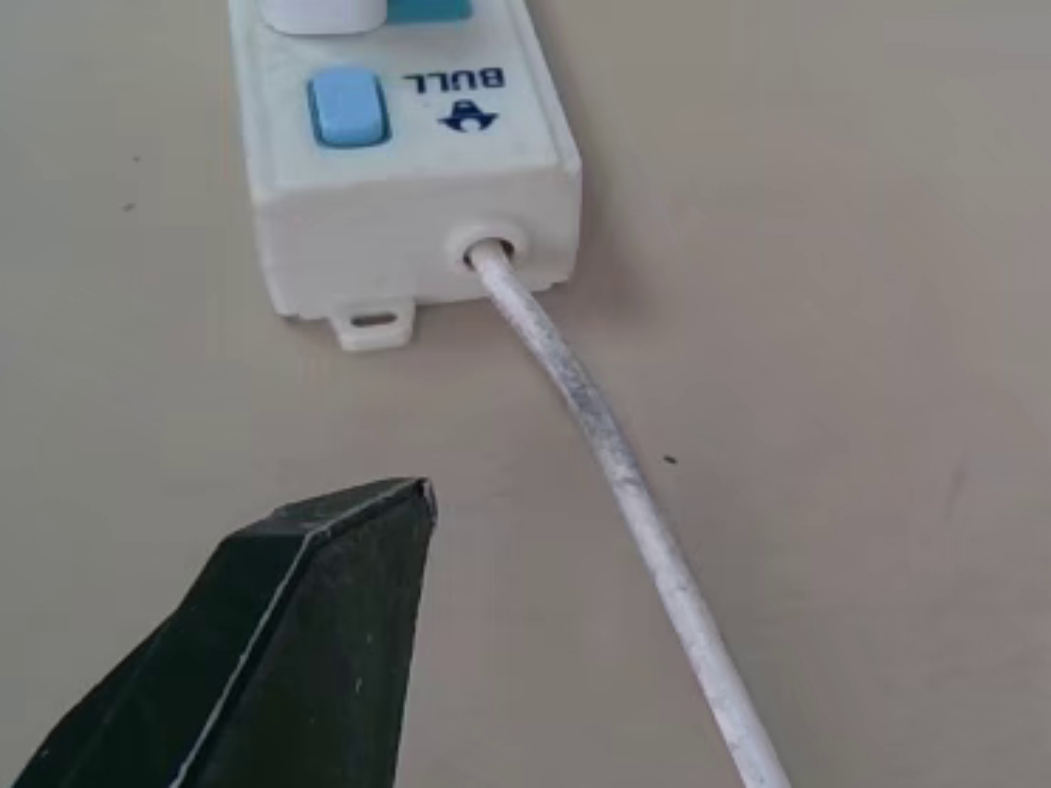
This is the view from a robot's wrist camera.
What distance separates the light blue switch at (343, 94) from the power strip at (405, 139)?
=> 1.4cm
What's the distance from my viewpoint to the light blue switch at (343, 94)?
=> 19.7cm
I need the width of the light blue switch at (343, 94).
=> 1.3cm
